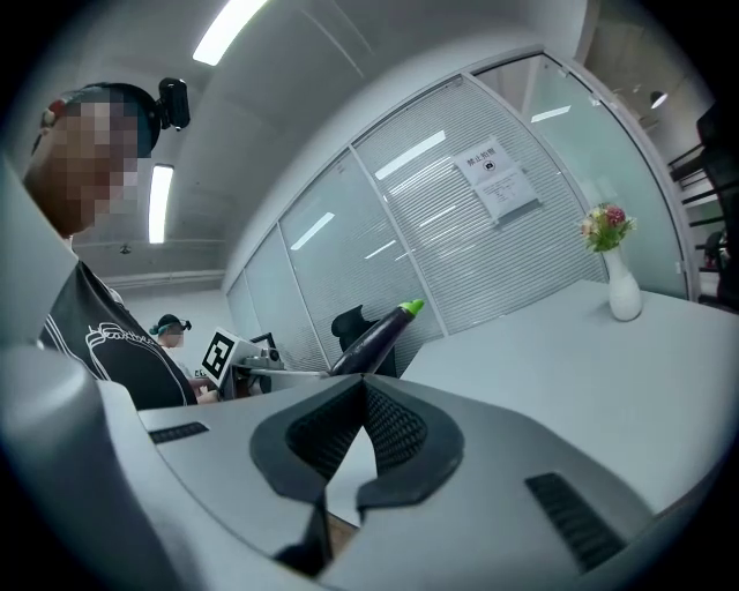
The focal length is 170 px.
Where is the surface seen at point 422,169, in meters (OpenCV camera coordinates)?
(0.374, -0.847, 1.027)

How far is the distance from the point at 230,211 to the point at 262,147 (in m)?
1.406

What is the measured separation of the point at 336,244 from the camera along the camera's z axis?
57.02 inches

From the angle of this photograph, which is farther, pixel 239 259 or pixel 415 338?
pixel 239 259

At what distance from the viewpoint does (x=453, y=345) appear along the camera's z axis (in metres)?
0.846

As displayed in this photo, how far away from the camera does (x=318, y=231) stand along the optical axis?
154.5 centimetres

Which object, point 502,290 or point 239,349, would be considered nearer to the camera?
point 239,349

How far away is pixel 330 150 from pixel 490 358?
79.07 inches

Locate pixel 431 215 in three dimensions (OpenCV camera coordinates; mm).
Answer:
(412, -499, 1042)

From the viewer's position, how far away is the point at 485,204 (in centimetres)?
86.3

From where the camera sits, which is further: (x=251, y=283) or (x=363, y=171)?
(x=251, y=283)

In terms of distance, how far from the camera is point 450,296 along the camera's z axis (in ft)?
3.388

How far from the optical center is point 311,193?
5.111 feet

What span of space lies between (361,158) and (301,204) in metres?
0.774

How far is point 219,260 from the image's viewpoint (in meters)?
3.080

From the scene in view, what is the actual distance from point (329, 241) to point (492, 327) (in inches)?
53.64

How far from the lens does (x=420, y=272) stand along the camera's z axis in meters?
1.113
